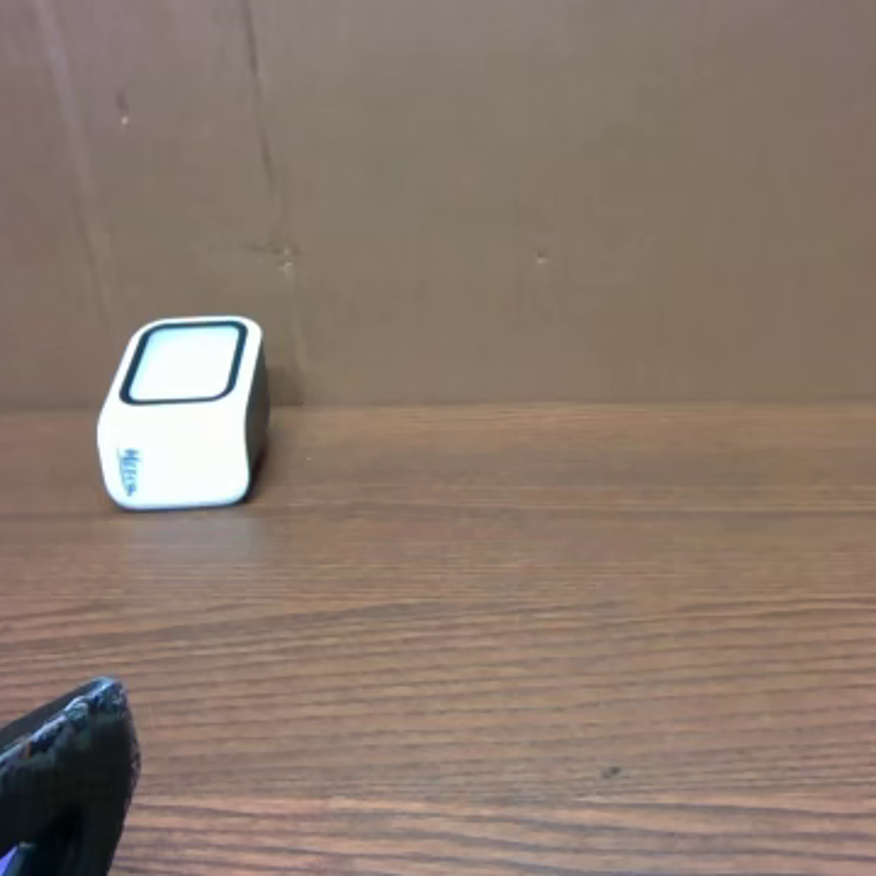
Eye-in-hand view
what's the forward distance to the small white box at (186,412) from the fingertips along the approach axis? About 14.7 inches, forward only.
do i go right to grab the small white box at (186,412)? Nope
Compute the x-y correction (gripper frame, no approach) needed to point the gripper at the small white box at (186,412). Move 8.0 inches left and 4.6 inches down.
